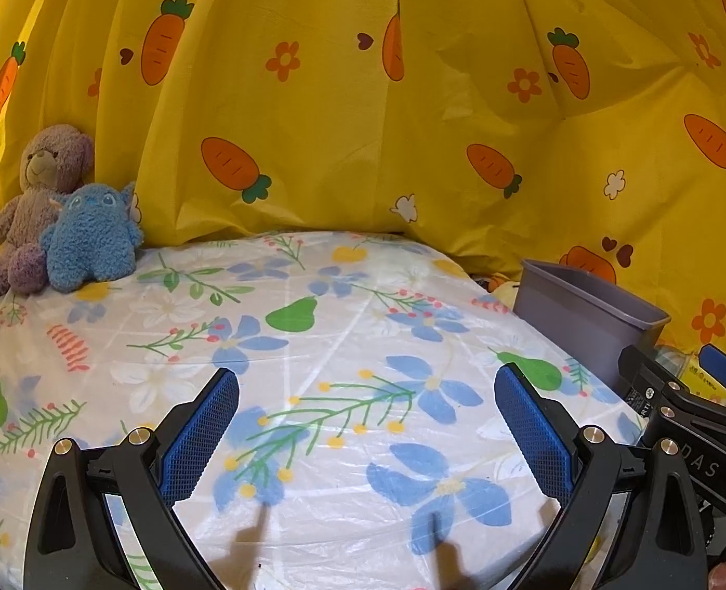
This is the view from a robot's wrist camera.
Let me know the depth of the mattress at x=319, y=368. Measure in cm. Format: JSON
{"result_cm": 30.3}

Find the real distance, not the image one, between the mattress at x=319, y=368 and pixel x=180, y=508. Measure in cm. Format: JSON
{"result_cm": 18.8}

Let me know the depth of the yellow carrot-print curtain at x=371, y=108. Measure in cm. Format: JSON
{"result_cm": 46.4}

How much farther into the scene does pixel x=493, y=143 lie than pixel x=276, y=311, in cm? Format: JSON
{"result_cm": 22.6}

How long would a straight line from pixel x=166, y=258 to the yellow carrot-print curtain at x=371, y=108 be, in cm? Format: JSON
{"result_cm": 43.3}

What depth does the camera see pixel x=431, y=17 at, in cm? Format: JSON
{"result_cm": 45.2}

Compute the depth of pixel x=180, y=508 in camera coordinates. Measure in cm. Format: JSON
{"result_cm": 14.7}

